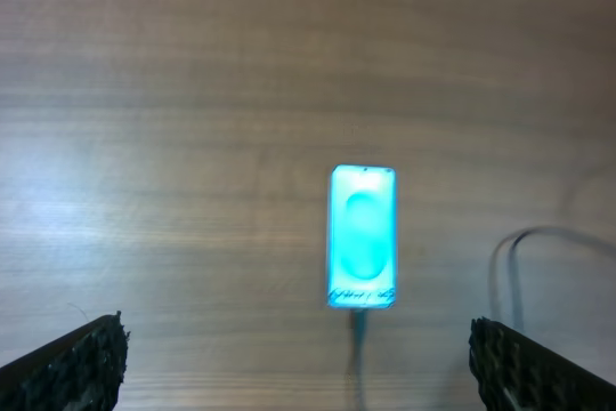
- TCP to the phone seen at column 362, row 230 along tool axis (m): 0.27
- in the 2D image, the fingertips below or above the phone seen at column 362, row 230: below
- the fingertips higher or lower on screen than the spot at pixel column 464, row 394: higher
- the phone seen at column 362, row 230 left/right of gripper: right
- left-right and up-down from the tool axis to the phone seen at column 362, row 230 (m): right 0.06 and down 0.12
